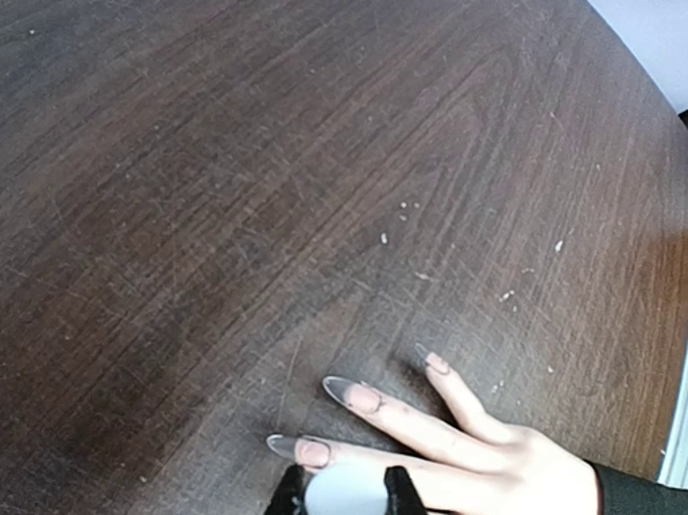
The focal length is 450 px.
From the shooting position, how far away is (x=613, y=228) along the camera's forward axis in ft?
0.962

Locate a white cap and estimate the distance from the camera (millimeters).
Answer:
(346, 503), 75 millimeters

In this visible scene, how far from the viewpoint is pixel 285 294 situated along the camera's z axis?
176 millimetres

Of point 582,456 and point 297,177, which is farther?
point 582,456

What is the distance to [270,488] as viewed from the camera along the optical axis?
152 millimetres

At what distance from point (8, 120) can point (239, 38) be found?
115 mm

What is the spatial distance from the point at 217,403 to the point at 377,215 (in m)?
0.107

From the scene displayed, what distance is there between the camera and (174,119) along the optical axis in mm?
176

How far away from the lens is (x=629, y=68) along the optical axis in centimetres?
41.2

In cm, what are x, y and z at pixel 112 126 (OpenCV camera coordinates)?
(-9.4, -5.3, 16.3)

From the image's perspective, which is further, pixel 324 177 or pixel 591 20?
pixel 591 20

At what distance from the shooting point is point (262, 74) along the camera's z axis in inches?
7.88

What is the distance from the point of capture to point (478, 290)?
0.219m

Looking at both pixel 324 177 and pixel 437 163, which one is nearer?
pixel 324 177

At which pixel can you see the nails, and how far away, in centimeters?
[364, 397], 15.7 centimeters

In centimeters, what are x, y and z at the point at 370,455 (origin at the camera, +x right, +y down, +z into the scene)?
(0.9, 6.9, 14.8)

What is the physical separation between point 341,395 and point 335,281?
0.050m

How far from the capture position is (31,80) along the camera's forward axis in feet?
0.496

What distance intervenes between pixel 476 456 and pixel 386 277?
0.086 metres
